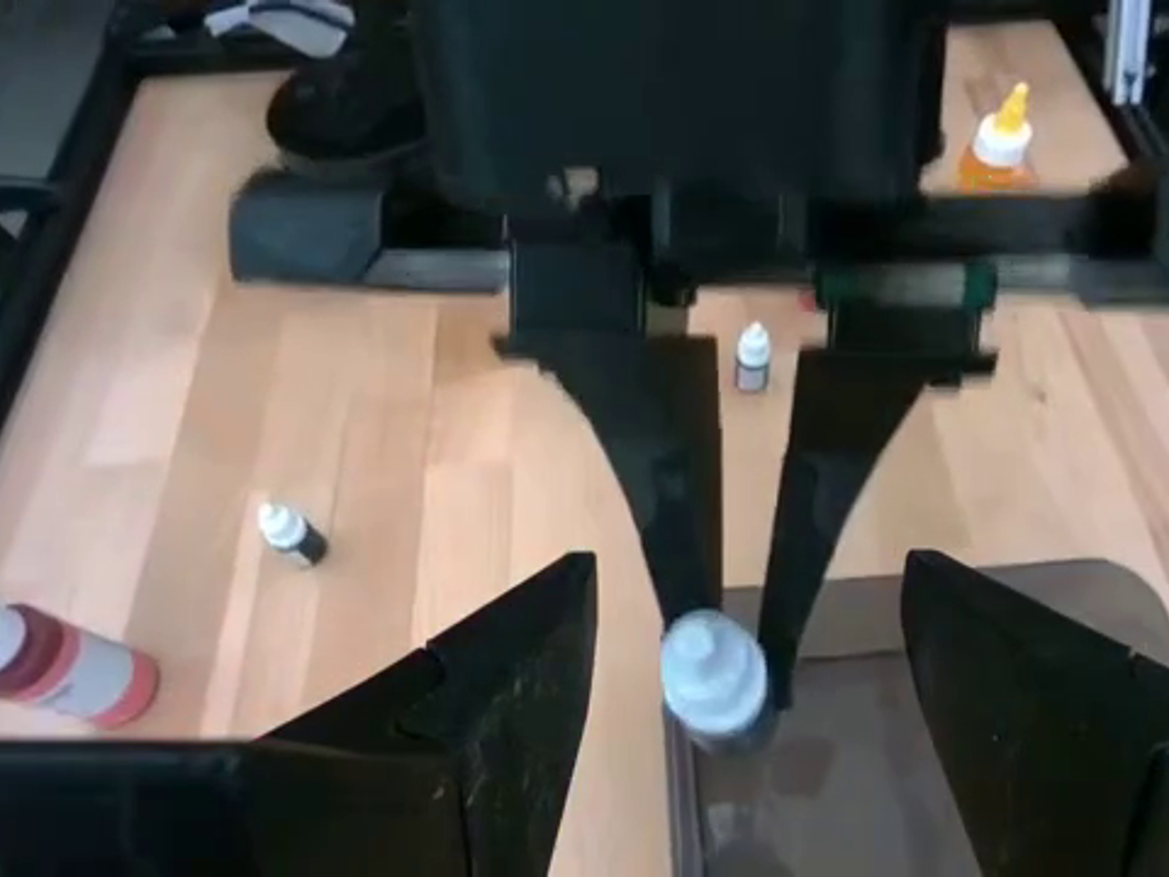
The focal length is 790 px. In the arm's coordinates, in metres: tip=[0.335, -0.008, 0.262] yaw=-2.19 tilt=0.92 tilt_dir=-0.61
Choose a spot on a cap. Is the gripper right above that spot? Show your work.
Cap: at (712, 676)
Where the gripper would land: (752, 639)
Gap right in the picture ≈ -0.007 m
Gap up in the picture ≈ -0.006 m
Picture right, in the arm's axes = (cos(yaw), sin(yaw)) = (cos(-2.19), sin(-2.19)) = (-0.580, -0.814)
Picture up, in the arm's axes = (-sin(yaw), cos(yaw)) = (0.814, -0.580)
Move = gap right × picture right + gap up × picture up = -0.007 × (-0.580, -0.814) + (-0.006) × (0.814, -0.580) = (-0.001, 0.009) m
New position = tip + move = (0.335, -0.008) + (-0.001, 0.009) = (0.334, 0.001) m
Length of the move = √((-0.001)² + 0.009²) = 0.009 m
Lined up (within 0.02 m)? 0.009 < 0.02, so yes
